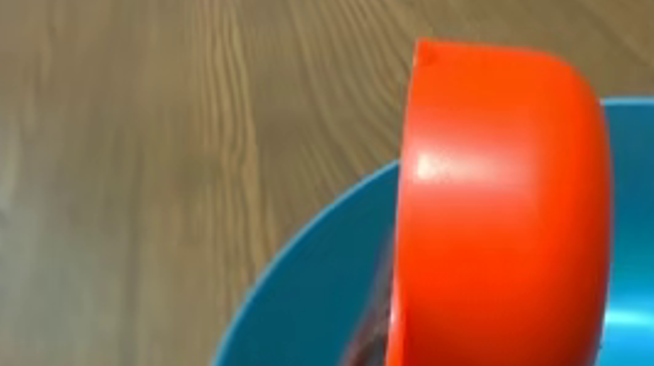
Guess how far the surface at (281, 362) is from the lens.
20.8 centimetres
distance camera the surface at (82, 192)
49.2 centimetres
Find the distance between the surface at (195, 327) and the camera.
36.3 centimetres
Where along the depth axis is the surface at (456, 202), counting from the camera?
9.4 centimetres
